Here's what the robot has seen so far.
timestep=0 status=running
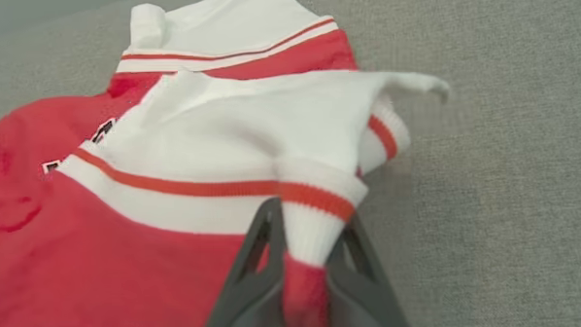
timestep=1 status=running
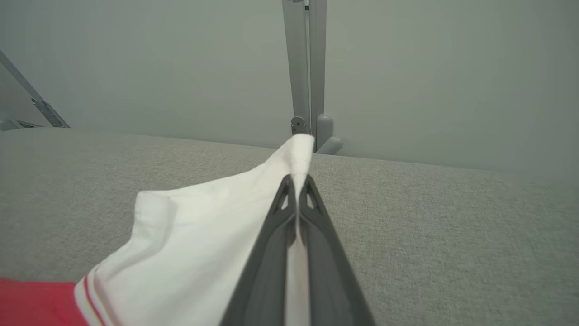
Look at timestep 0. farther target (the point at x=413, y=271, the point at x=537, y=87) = The point at x=537, y=87
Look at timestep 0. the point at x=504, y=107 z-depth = 255 mm
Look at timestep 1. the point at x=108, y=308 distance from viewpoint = 150 mm
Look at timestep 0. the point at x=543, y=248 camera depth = 211 mm
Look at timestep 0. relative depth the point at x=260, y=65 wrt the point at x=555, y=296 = 100 mm
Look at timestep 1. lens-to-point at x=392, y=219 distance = 178 mm
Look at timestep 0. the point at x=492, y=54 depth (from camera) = 278 mm
